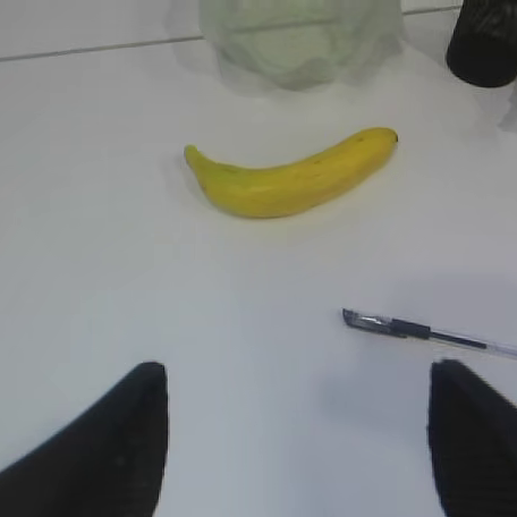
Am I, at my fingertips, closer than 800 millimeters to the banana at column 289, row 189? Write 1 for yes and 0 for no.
1
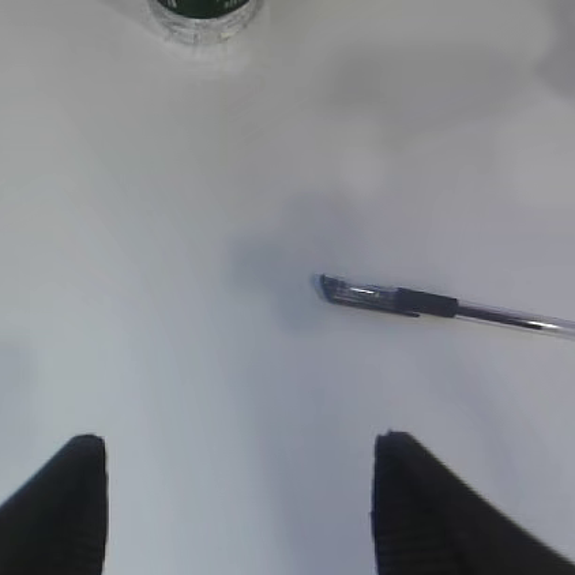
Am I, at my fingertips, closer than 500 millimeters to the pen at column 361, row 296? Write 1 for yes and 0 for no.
1
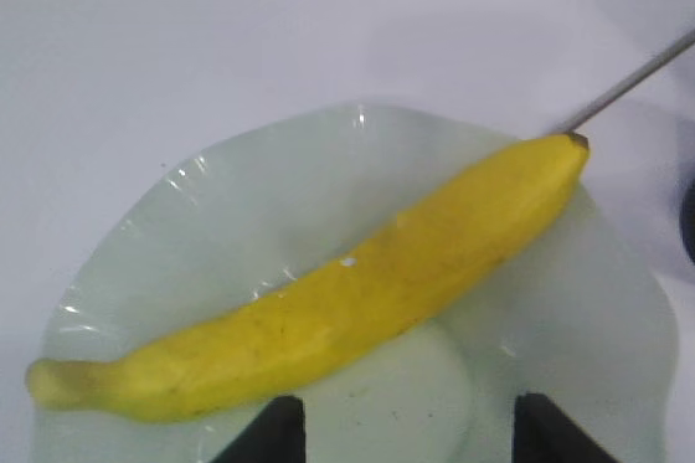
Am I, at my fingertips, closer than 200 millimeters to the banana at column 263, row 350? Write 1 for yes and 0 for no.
1
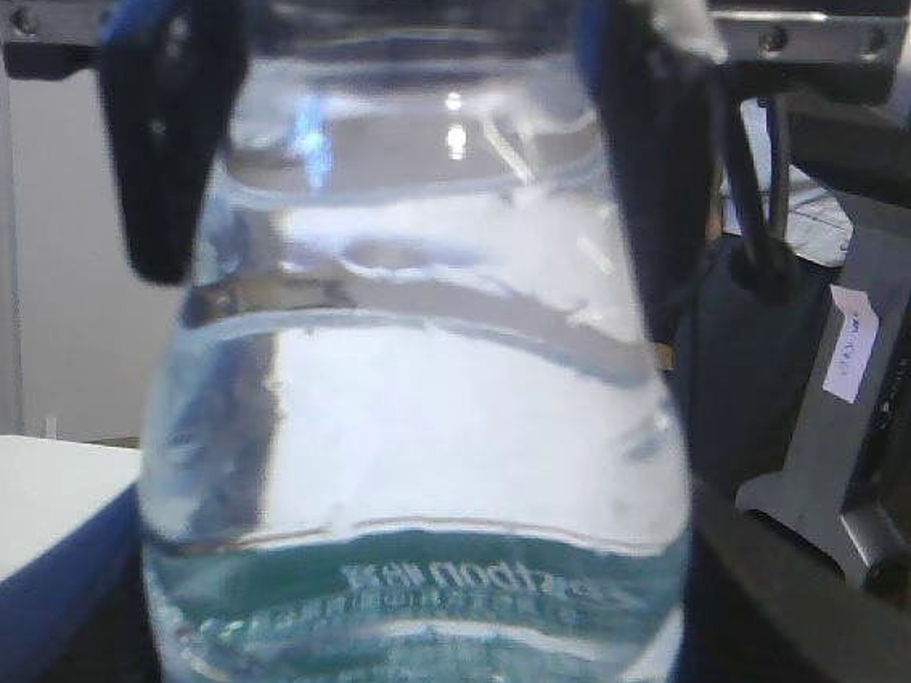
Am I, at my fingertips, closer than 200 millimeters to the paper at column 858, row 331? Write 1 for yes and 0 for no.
0
